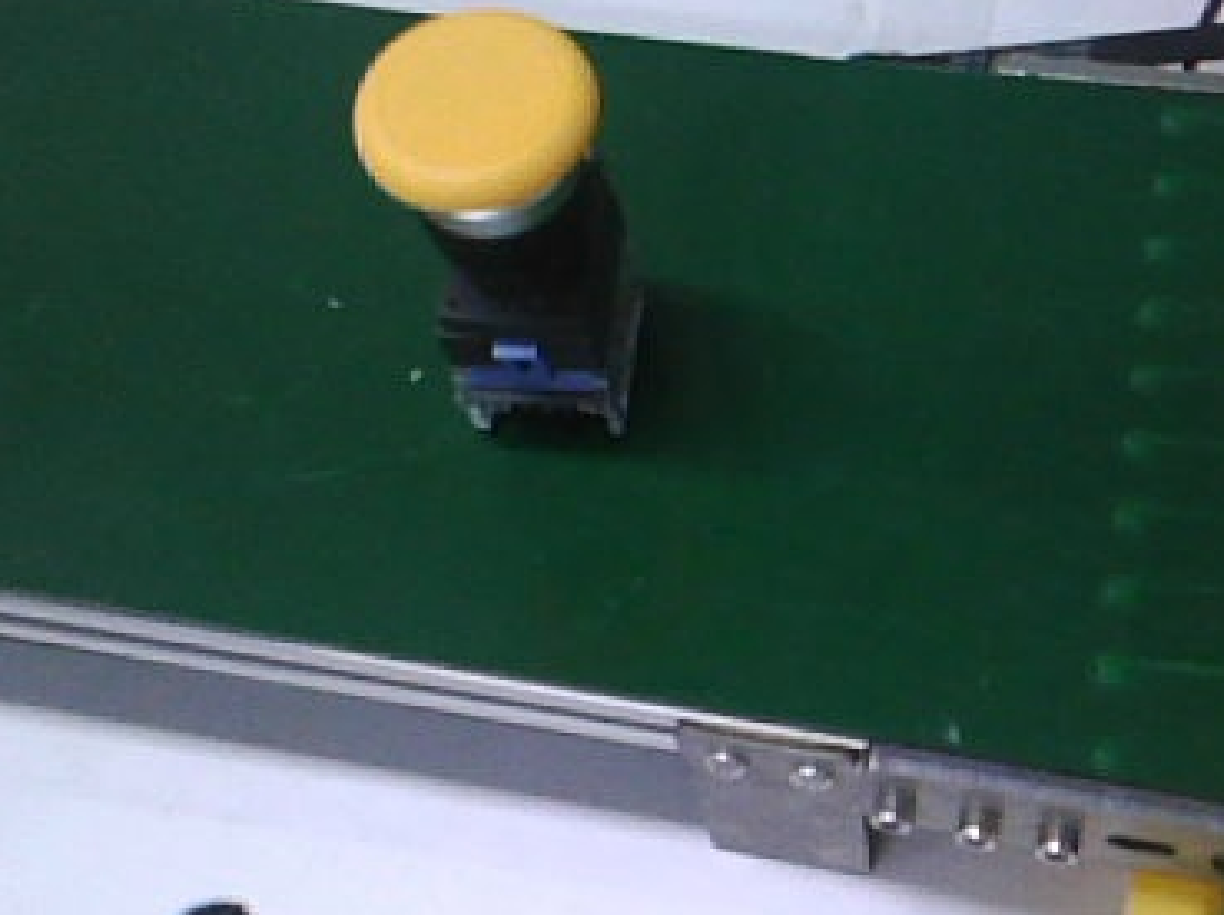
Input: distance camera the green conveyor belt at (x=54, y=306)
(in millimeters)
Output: I'd say 335 millimeters.
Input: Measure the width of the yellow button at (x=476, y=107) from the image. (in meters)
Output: Probably around 0.037 meters.
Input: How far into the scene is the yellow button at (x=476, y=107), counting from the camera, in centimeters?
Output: Estimated at 24.8 centimeters.
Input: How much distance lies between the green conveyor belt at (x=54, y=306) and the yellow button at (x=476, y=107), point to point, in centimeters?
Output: 13.2 centimeters or so.
